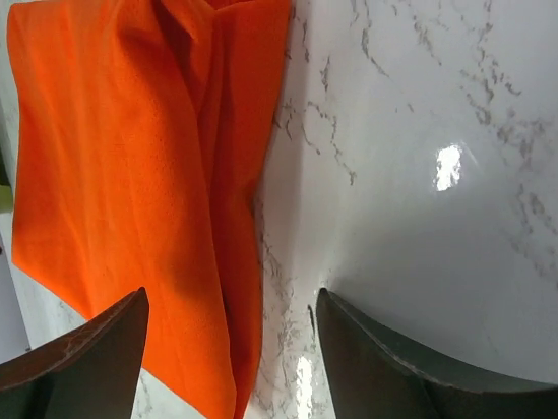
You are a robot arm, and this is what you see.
If I wanted my jaws lined up with the orange-red cloth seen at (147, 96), how far would I slide sideways, in mm?

Close to 25 mm left.

How far should the end effector advance along its axis to be level with the orange-red cloth, in mm?

Estimated 31 mm.

